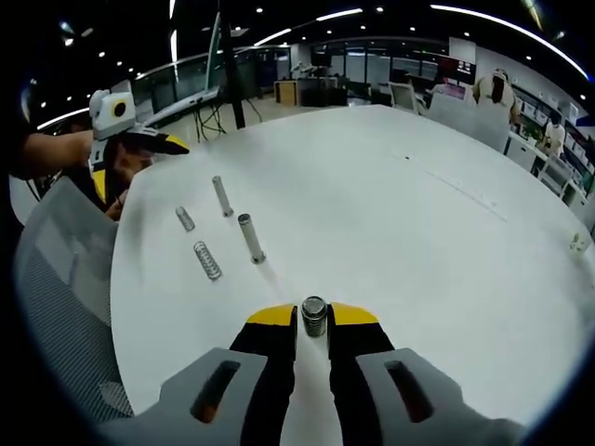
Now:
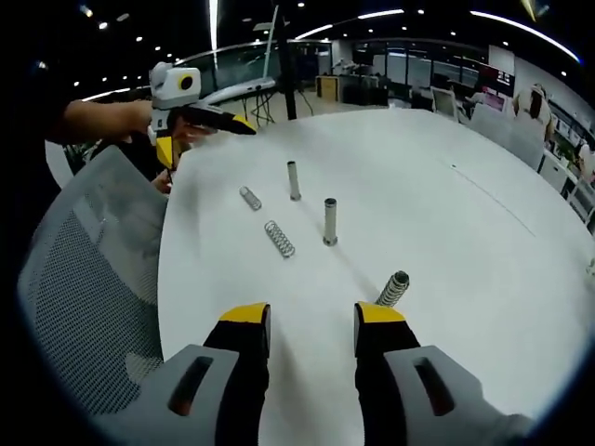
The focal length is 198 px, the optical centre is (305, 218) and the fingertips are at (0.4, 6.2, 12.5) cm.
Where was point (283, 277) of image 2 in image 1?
[211, 300]
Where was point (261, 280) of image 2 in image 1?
[192, 304]
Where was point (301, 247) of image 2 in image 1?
[228, 267]
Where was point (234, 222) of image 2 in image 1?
[170, 245]
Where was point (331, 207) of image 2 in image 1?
[246, 224]
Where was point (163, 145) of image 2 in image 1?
[97, 179]
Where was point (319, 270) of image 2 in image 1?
[245, 291]
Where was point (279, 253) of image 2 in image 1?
[207, 275]
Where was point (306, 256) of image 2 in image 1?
[233, 277]
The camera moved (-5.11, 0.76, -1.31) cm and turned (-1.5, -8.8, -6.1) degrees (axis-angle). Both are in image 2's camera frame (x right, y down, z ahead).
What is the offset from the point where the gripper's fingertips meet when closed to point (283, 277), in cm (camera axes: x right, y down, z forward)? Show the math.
In image 1: (211, 300)
Lens distortion: too large to triangulate
Estimated depth ≈ 19.3 cm
Right of the camera ≈ -2.3 cm
Down from the camera ≈ 5.9 cm
From the fingertips = (right, down, depth) - fingertips = (-2.3, 5.9, 19.3) - (0.4, 6.2, 12.5) = (-2.7, -0.3, 6.8) cm
Would closing now pinch that exact spot? no
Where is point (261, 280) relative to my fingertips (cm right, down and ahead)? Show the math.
In image 1: (192, 304)
Lens distortion: too large to triangulate
Estimated depth ≈ 19.1 cm
Right of the camera ≈ -4.5 cm
Down from the camera ≈ 6.3 cm
From the fingertips = (right, down, depth) - fingertips = (-4.5, 6.3, 19.1) - (0.4, 6.2, 12.5) = (-4.9, 0.1, 6.6) cm
Would closing now pinch that exact spot? no
